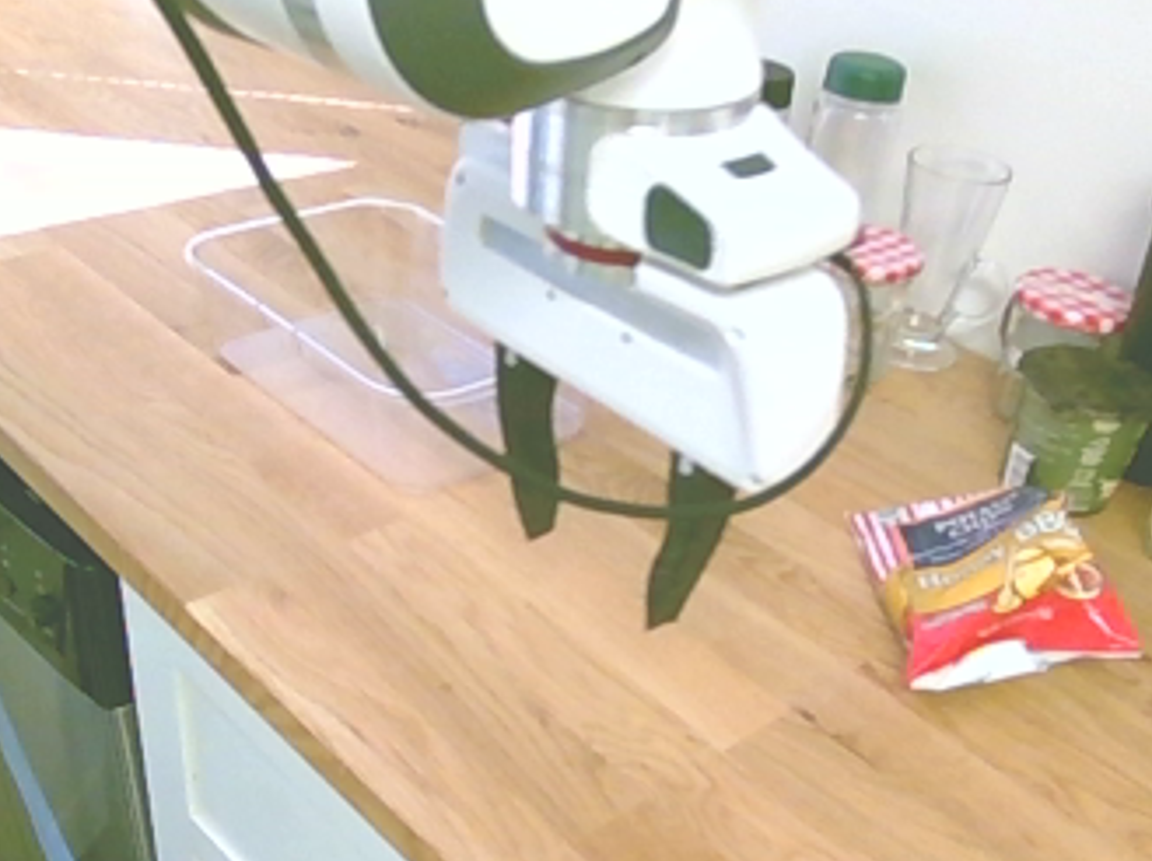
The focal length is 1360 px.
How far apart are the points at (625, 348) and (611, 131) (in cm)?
8.9
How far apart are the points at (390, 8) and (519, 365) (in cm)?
23.3
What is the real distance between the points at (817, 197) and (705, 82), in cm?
5.3
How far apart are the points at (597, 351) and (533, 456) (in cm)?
8.5
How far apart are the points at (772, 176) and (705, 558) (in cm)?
16.8
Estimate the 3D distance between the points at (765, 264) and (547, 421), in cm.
17.6
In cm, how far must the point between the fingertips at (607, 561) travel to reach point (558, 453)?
5.4
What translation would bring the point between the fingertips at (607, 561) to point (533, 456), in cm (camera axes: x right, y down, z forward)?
-3.3, -4.7, -0.7
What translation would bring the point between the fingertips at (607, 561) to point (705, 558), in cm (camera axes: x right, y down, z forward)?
4.0, 0.0, -4.4
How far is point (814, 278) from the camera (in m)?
0.468
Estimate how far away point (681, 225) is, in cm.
45.3
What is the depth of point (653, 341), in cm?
50.7
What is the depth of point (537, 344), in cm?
56.3
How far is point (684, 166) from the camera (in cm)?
45.1
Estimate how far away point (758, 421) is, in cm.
47.7
